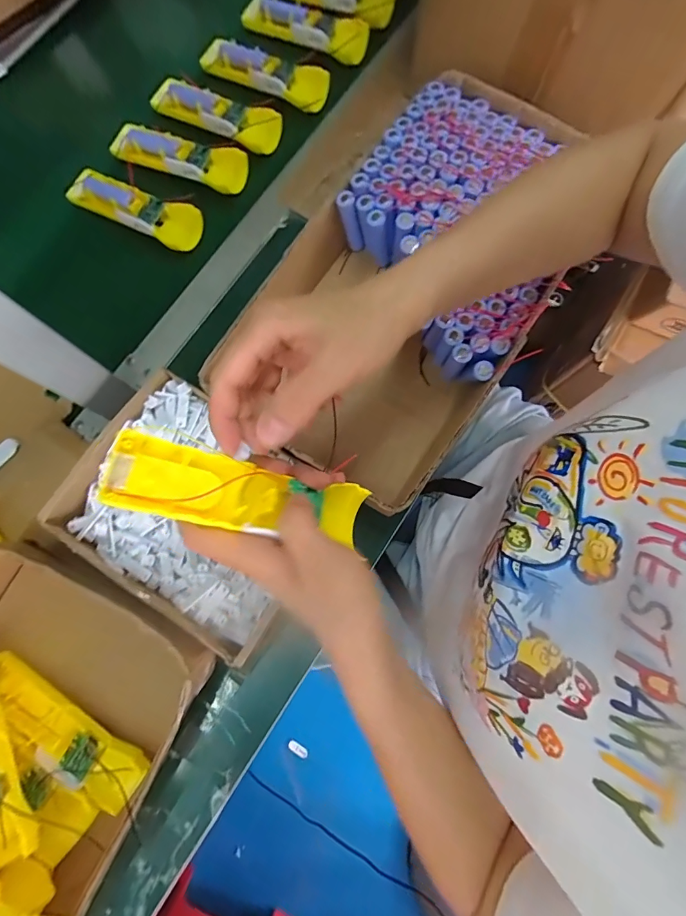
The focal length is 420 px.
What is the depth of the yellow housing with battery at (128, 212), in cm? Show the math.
Opposite edges: (68, 189), (202, 235)
Real span: about 16.1 cm
Span in pixels = sqrt((202 - 68)^2 + (235 - 189)^2) = 142 px
Distance from the camera = focal length * real span / span in pixels = 420 * 16.1 / 142 = 47.6 cm
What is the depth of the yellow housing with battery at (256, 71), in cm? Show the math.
Opposite edges: (207, 47), (328, 95)
Real span: about 15.7 cm
Span in pixels = sqrt((328 - 207)^2 + (95 - 47)^2) = 130 px
Distance from the camera = focal length * real span / span in pixels = 420 * 15.7 / 130 = 50.7 cm
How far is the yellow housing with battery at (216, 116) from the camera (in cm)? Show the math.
Opposite edges: (158, 88), (280, 139)
Real span: about 15.8 cm
Span in pixels = sqrt((280 - 158)^2 + (139 - 88)^2) = 132 px
Distance from the camera = focal length * real span / span in pixels = 420 * 15.8 / 132 = 50.3 cm
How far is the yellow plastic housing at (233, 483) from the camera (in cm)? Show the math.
Opposite edges: (103, 462), (353, 526)
Real span: about 15.8 cm
Span in pixels = sqrt((353 - 103)^2 + (526 - 462)^2) = 258 px
Distance from the camera = focal length * real span / span in pixels = 420 * 15.8 / 258 = 25.7 cm
